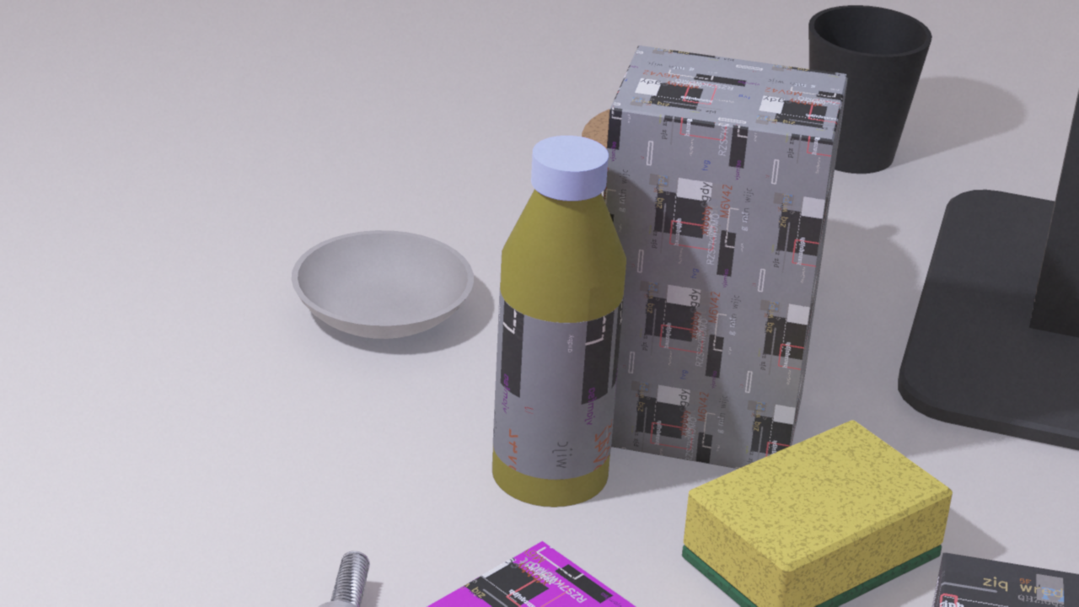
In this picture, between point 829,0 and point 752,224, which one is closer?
point 752,224

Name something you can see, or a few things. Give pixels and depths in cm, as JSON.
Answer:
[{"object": "sponge", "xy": [816, 522], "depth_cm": 79.9}, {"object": "bowl", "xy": [382, 282], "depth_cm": 99.5}]

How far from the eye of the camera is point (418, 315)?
38.25 inches

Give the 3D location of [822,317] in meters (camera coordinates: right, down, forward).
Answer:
(0.140, 0.007, 0.996)

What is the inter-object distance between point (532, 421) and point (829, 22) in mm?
394

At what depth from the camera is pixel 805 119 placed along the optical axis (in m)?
0.807

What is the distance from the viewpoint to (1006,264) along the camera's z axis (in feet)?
3.374

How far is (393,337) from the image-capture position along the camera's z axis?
0.947 m

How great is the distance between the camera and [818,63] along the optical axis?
1.098 meters

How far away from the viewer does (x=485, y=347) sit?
3.143 feet

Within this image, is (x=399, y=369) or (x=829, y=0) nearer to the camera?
(x=399, y=369)

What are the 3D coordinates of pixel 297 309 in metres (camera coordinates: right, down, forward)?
(-0.117, 0.003, 0.978)

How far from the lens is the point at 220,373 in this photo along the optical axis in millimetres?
929

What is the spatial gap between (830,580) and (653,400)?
123 mm

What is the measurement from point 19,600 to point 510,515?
20.3 centimetres

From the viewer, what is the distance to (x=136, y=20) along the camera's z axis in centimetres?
124.9

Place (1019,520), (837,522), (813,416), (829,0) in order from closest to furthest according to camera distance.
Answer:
(837,522), (1019,520), (813,416), (829,0)

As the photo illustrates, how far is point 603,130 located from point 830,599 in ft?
1.351
